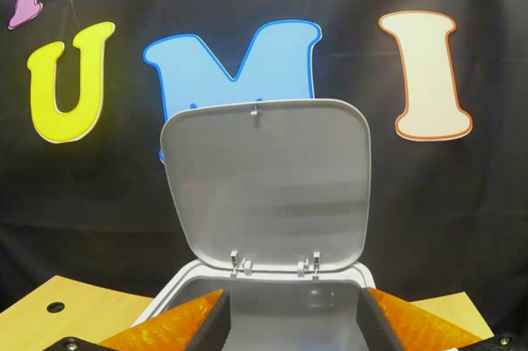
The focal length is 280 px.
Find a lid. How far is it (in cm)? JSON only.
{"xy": [268, 182], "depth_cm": 25.8}
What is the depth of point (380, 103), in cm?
47.4
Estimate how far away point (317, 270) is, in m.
0.276
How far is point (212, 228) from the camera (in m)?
0.280
